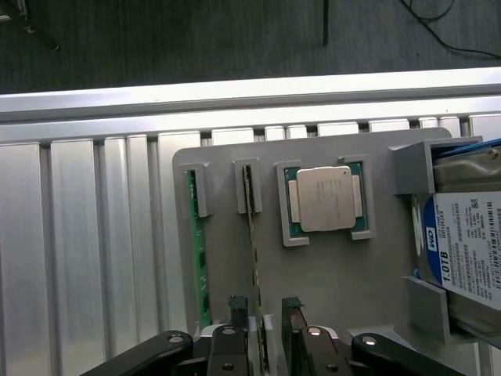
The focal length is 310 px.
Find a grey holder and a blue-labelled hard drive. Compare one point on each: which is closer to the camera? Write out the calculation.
Grey holder: at (329, 291), depth: about 22.0 cm
Blue-labelled hard drive: at (466, 247), depth: about 16.8 cm
Depths: 16.8 < 22.0
Closer: blue-labelled hard drive
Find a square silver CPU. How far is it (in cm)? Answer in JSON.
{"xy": [325, 200], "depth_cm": 20.9}
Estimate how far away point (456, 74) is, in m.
0.238
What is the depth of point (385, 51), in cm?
110.7
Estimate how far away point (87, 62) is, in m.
1.049
